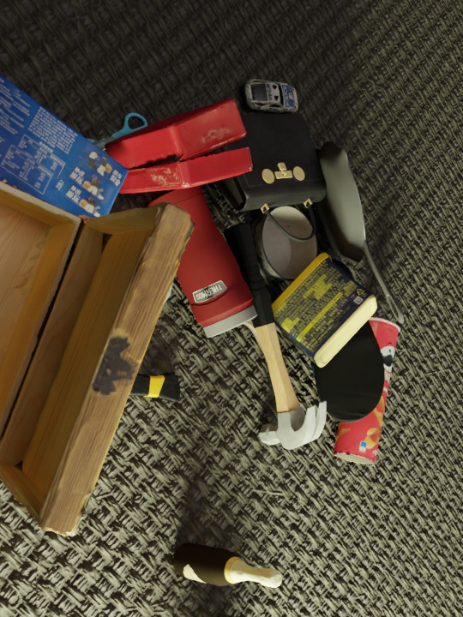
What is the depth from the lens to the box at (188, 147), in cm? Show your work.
Opposite edges: (119, 191), (250, 150)
Real span across the line of sight ~ 17.8 cm
Span in the image = sqrt((250 - 119)**2 + (191 - 150)**2) = 137 px
Focal length ~ 790 px
Depth = focal length * real span / span in the image = 790 * 17.8 / 137 = 102.6 cm
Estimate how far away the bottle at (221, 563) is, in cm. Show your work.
Opposite edges: (172, 559), (283, 579)
Real span across the line of sight ~ 14.1 cm
Span in the image = sqrt((283 - 172)**2 + (579 - 559)**2) = 113 px
Depth = focal length * real span / span in the image = 790 * 14.1 / 113 = 98.6 cm
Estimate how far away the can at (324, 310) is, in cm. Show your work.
Opposite edges: (351, 274), (289, 338)
Real span across the line of sight ~ 13.2 cm
Span in the image = sqrt((351 - 289)**2 + (338 - 274)**2) = 89 px
Depth = focal length * real span / span in the image = 790 * 13.2 / 89 = 117.2 cm
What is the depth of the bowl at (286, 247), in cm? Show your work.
Opposite edges: (286, 206), (286, 280)
Real span across the line of sight ~ 11.3 cm
Span in the image = 280 - 206 = 74 px
Depth = focal length * real span / span in the image = 790 * 11.3 / 74 = 120.6 cm
